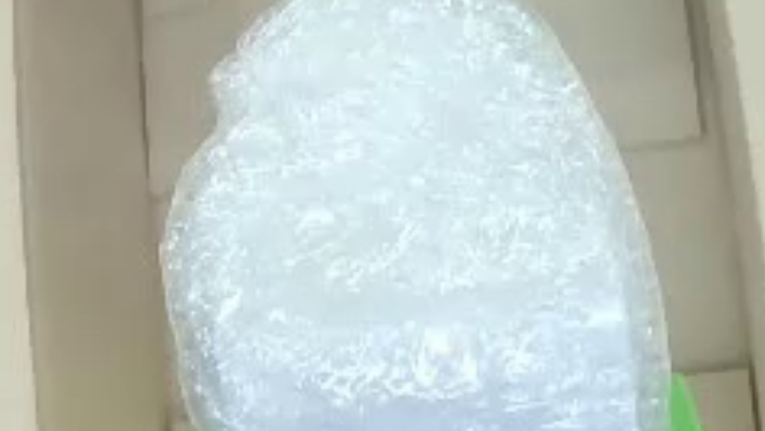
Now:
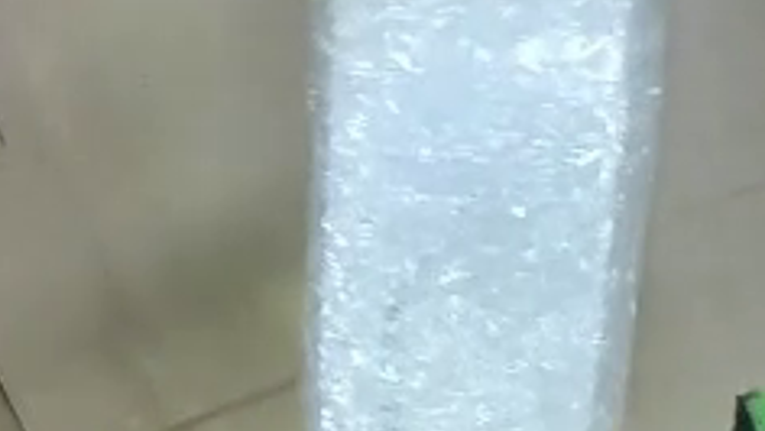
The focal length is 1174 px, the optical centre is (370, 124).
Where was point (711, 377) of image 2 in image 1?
hidden
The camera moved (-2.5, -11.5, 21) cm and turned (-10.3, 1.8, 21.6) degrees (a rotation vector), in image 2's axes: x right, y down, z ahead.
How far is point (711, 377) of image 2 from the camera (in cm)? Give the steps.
Same point in image 1: hidden, so can't triangulate
Depth ~ 25.5 cm
